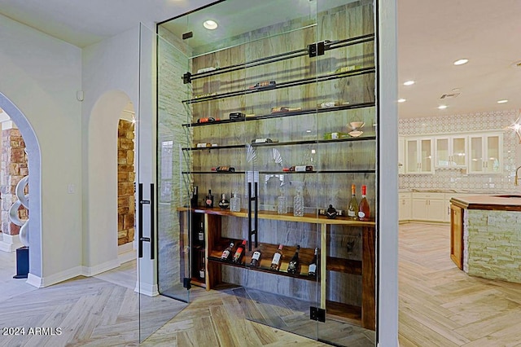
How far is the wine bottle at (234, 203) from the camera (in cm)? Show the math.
Edges: (235, 192), (235, 211)
True size ~ 22.6 cm
Size in pixels = 211 - 192 = 19 px
Focal length ~ 270 px
Distance = focal length * true size / size in pixels = 270 * 22.6 / 19 = 321.2 cm
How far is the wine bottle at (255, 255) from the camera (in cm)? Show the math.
Edges: (257, 247), (254, 267)
True size ~ 21.9 cm
Size in pixels = sqrt((257 - 254)**2 + (267 - 247)**2) = 20 px
Distance = focal length * true size / size in pixels = 270 * 21.9 / 20 = 295.6 cm
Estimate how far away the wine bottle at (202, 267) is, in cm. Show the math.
Edges: (202, 254), (202, 279)
True size ~ 30.1 cm
Size in pixels = 279 - 254 = 25 px
Distance = focal length * true size / size in pixels = 270 * 30.1 / 25 = 325.1 cm
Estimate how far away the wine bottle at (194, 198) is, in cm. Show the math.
Edges: (194, 185), (194, 208)
True size ~ 28.3 cm
Size in pixels = 208 - 185 = 23 px
Distance = focal length * true size / size in pixels = 270 * 28.3 / 23 = 332.2 cm
